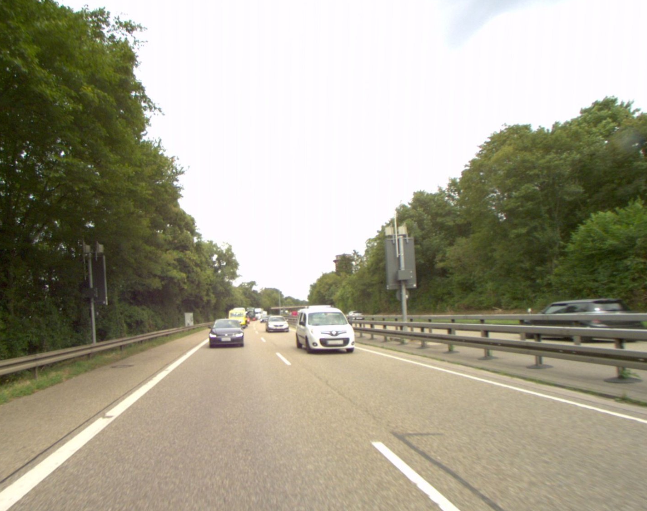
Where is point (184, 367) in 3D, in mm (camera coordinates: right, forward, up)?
(-4607, 12695, -3634)

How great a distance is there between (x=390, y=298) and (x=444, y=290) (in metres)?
19.2

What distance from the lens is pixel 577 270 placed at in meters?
36.9

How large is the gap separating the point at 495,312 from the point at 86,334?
3785 cm

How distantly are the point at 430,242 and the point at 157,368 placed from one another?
46.7m

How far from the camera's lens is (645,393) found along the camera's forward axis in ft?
27.0

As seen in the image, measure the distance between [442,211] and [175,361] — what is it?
4722cm

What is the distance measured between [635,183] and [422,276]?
34.8 m

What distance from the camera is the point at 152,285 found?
3282cm

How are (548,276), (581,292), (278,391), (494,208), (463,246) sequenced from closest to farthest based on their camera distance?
(278,391), (581,292), (548,276), (494,208), (463,246)

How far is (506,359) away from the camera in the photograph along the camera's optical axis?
1299 cm

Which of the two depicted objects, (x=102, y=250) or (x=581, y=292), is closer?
(x=102, y=250)

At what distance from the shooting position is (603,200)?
1721 inches

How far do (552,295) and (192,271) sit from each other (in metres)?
30.4

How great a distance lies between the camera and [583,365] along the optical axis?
8.96 metres

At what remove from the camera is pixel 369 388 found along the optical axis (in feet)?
30.4

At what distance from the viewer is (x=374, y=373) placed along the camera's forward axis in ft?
37.5

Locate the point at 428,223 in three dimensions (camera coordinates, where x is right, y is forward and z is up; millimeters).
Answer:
(11843, 56451, 3553)

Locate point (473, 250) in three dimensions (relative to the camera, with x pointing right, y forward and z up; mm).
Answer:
(15347, 50510, 163)

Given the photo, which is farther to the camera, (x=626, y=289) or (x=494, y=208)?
(x=494, y=208)

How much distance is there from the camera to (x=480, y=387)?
939 centimetres

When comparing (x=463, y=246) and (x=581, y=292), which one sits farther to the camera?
(x=463, y=246)

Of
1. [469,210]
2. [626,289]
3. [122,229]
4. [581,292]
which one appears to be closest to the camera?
[122,229]
